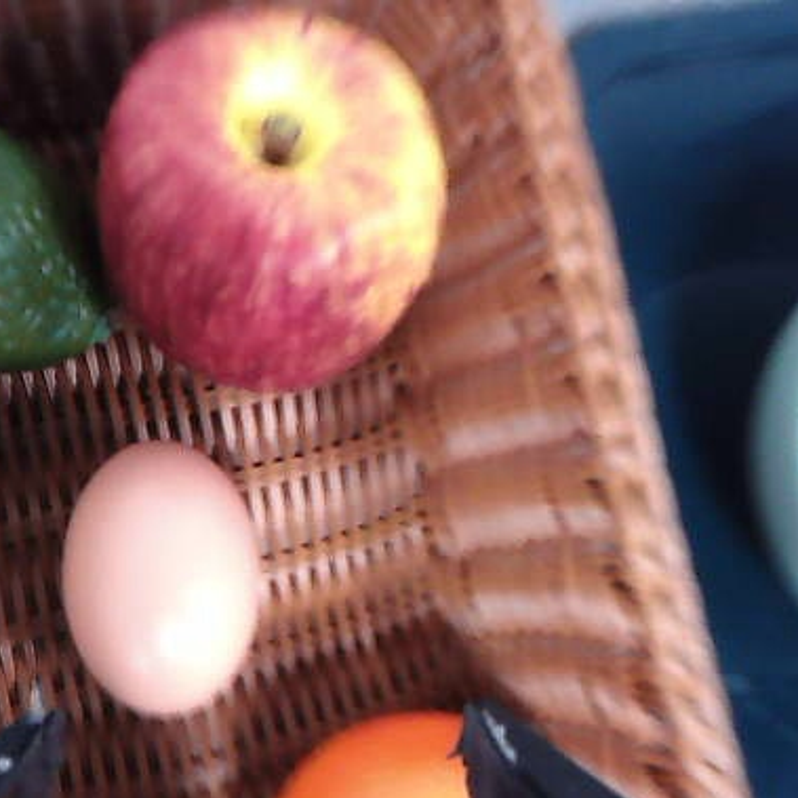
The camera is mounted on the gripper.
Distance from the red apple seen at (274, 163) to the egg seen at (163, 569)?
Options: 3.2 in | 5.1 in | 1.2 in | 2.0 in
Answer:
3.2 in
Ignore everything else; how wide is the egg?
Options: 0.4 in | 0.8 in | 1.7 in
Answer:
1.7 in
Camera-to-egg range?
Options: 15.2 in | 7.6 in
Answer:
7.6 in
